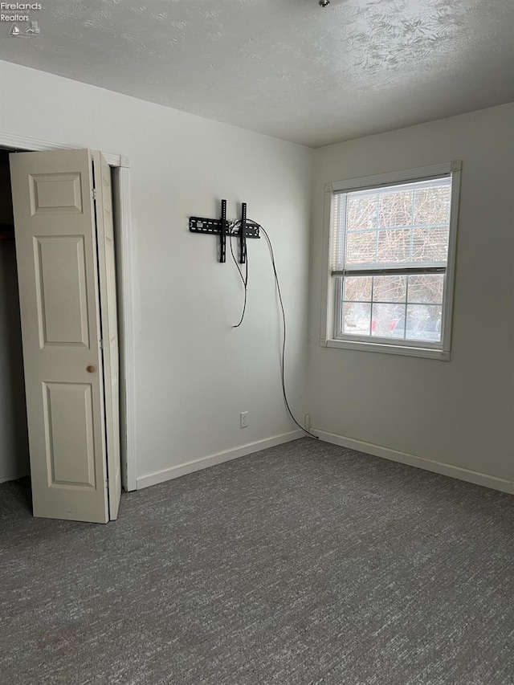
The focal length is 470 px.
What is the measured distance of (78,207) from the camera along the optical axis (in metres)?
2.58

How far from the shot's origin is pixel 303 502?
124 inches

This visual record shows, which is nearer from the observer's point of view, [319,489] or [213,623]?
[213,623]

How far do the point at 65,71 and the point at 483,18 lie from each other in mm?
2160

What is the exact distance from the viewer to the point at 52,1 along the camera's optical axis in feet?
6.42

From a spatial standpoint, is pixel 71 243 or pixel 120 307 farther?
pixel 120 307

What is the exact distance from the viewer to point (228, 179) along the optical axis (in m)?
3.66

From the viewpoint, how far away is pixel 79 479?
2818 mm

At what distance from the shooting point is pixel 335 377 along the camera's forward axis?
14.0 feet

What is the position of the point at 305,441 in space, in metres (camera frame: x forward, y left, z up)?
(4.39, -0.45, -0.91)

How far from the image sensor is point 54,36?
7.44 ft

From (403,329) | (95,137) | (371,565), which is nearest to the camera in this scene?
(371,565)

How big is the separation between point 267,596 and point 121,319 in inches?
74.6

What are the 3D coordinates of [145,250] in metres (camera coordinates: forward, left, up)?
(3.23, 0.76, 0.63)

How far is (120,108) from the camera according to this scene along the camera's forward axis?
9.96ft

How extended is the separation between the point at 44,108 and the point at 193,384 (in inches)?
80.0

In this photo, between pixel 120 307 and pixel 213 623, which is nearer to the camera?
pixel 213 623

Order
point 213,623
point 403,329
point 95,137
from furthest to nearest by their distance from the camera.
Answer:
point 403,329 > point 95,137 > point 213,623

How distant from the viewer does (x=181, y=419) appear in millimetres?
3588

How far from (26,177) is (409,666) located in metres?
2.93

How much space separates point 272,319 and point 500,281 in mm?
1776

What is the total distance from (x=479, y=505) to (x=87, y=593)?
7.94 feet

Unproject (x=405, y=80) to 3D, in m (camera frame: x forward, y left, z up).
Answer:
(2.75, -0.86, 1.51)
